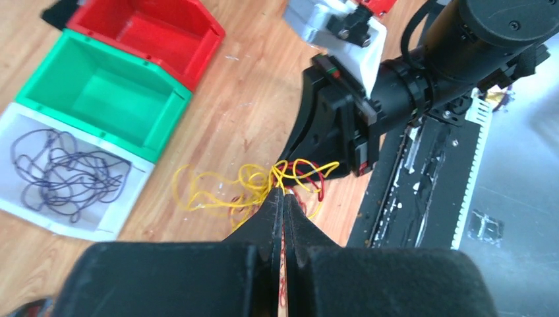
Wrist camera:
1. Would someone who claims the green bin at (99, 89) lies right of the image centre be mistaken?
Yes.
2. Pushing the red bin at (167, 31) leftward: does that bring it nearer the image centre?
No.
